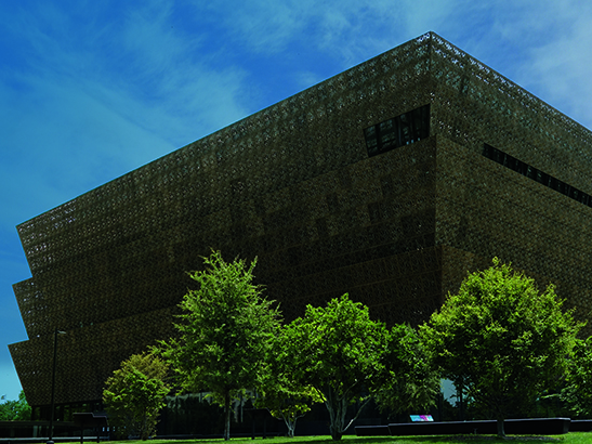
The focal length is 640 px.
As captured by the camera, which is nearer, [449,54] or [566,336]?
[566,336]

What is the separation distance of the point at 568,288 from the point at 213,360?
45672 mm

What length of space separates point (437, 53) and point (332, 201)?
54.8 feet

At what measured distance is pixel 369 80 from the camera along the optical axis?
5940 cm

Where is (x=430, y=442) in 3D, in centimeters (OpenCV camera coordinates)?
(634, 1039, 2983)

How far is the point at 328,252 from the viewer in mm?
62967

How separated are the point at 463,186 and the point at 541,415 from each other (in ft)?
71.0

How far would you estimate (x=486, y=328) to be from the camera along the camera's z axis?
3176 centimetres

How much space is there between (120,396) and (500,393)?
37482 mm

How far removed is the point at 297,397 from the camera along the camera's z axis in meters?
40.3

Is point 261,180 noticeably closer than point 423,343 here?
No

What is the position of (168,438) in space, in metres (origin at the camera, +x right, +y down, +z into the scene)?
(-14.26, 24.14, 71.43)

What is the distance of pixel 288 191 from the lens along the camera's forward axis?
218ft

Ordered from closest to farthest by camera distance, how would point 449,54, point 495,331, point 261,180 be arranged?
point 495,331, point 449,54, point 261,180

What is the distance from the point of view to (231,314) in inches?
1592

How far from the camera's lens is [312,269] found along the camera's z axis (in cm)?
6449

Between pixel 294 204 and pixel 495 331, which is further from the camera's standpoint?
pixel 294 204

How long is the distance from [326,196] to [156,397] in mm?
24566

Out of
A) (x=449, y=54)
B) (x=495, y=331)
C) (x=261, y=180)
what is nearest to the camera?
(x=495, y=331)

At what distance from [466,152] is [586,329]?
28.0 m

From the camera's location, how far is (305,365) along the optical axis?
115 feet

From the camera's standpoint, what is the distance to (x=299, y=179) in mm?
66058

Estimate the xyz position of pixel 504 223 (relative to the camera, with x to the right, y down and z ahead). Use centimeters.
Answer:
(2012, 16, 6133)
